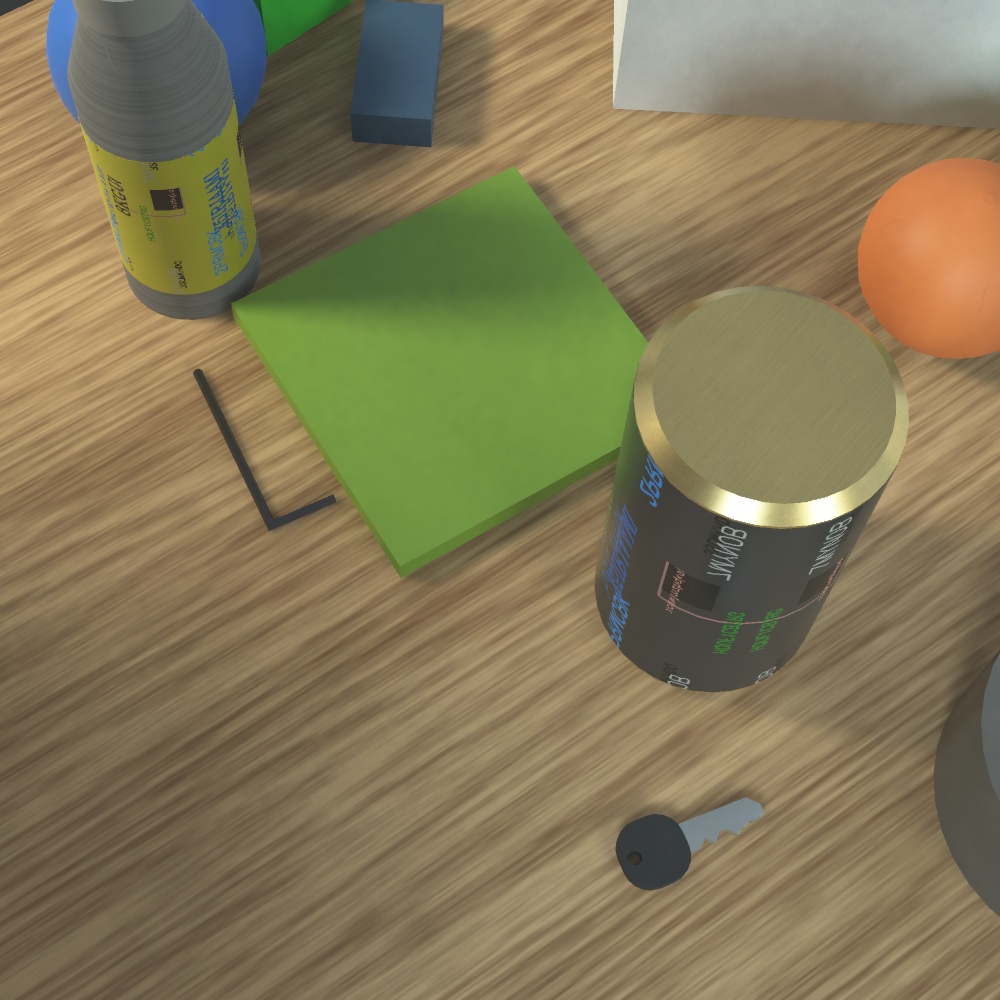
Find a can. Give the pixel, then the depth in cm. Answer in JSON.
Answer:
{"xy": [743, 483], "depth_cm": 38.9}

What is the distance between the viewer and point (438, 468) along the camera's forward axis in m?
0.516

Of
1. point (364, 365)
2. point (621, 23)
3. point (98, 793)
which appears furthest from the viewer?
point (621, 23)

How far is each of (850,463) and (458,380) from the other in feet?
0.554

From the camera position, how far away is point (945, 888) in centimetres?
47.3

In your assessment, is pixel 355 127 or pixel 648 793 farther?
pixel 355 127

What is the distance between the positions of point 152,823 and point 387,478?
12.3 centimetres

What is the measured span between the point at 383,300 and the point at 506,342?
42 mm

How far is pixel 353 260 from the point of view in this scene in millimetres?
548

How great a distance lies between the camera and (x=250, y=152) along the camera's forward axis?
0.576 metres

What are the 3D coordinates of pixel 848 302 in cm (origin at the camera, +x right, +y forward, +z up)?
(11.5, 55.7, 6.5)

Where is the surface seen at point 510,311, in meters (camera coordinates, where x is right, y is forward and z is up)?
(0.003, 0.541, 0.060)

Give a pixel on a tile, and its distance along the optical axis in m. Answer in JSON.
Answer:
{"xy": [451, 366], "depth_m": 0.532}

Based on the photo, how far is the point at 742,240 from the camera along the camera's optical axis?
567 mm

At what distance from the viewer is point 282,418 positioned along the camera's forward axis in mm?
531

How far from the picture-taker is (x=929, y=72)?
1.854 feet

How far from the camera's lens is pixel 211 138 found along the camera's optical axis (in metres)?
0.476

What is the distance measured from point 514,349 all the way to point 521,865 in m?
0.163

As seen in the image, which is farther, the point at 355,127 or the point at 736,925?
the point at 355,127
